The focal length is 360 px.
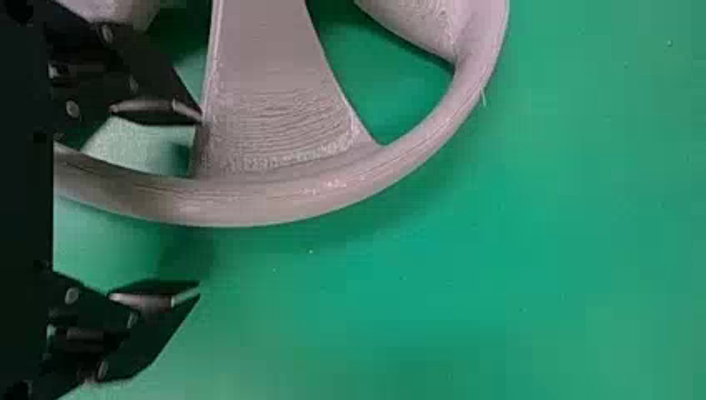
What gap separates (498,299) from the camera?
11.13 inches

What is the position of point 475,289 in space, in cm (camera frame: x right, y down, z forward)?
(9.5, 6.7, 28.2)

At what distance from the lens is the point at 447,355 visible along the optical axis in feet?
0.897

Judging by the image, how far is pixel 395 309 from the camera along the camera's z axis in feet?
0.896

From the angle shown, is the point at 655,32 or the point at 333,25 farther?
the point at 655,32

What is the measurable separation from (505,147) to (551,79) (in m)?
0.077

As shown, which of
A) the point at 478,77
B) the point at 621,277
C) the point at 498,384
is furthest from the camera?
the point at 621,277

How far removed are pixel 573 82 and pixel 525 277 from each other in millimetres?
175

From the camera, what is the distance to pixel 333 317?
0.877 feet

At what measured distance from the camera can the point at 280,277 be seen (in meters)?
0.267

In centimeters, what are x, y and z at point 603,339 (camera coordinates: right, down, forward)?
(20.2, 11.0, 28.8)

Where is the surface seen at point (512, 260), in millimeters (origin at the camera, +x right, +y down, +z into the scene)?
(126, 46, 287)

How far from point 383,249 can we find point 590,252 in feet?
0.571

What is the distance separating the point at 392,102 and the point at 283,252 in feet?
0.492

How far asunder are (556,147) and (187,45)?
31.1cm

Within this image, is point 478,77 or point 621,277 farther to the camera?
point 621,277

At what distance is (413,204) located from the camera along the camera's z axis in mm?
284

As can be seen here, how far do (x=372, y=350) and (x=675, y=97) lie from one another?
347 millimetres

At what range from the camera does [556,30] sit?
313 millimetres

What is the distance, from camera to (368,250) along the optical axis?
276 millimetres

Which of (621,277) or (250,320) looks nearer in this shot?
(250,320)

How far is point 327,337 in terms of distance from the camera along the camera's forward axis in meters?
0.265

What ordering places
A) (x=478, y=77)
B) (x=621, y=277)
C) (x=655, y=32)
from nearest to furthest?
1. (x=478, y=77)
2. (x=621, y=277)
3. (x=655, y=32)
